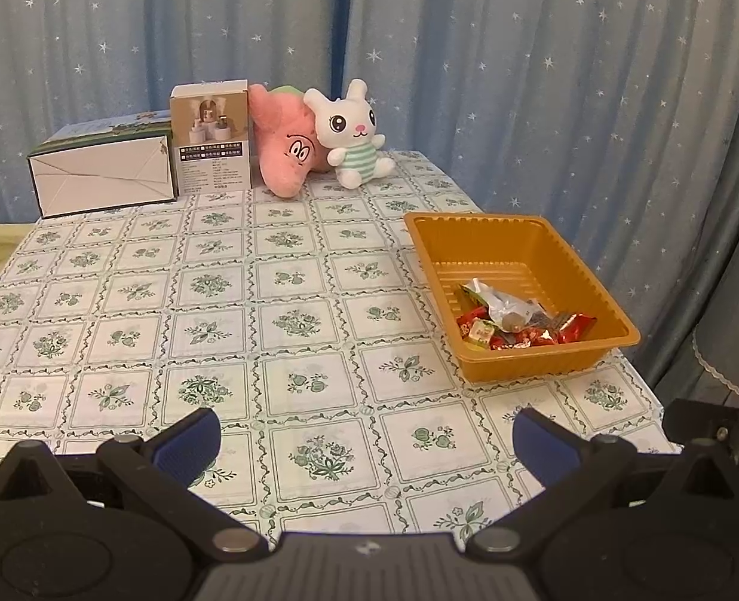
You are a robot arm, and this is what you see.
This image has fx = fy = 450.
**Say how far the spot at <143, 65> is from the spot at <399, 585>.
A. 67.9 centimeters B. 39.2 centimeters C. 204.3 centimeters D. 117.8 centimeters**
D

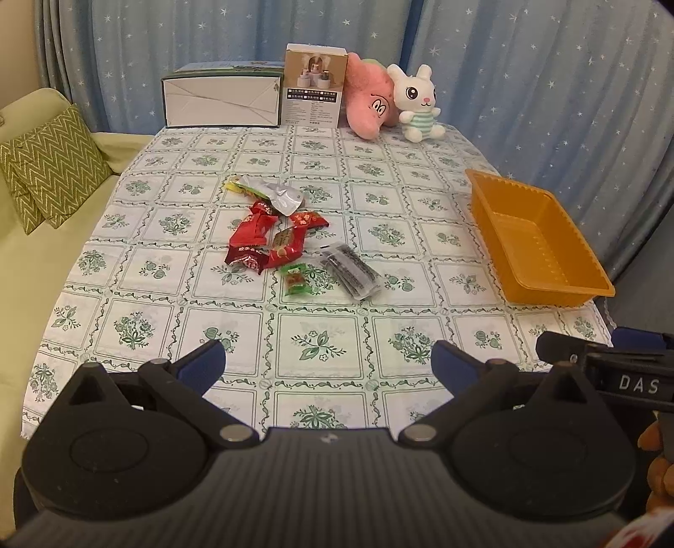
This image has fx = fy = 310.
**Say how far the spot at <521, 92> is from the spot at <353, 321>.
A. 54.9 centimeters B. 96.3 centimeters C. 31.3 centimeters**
B

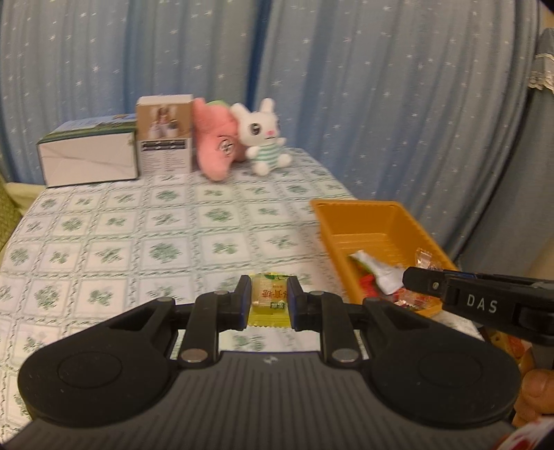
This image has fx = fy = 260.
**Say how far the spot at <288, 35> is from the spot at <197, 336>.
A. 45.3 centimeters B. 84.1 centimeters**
B

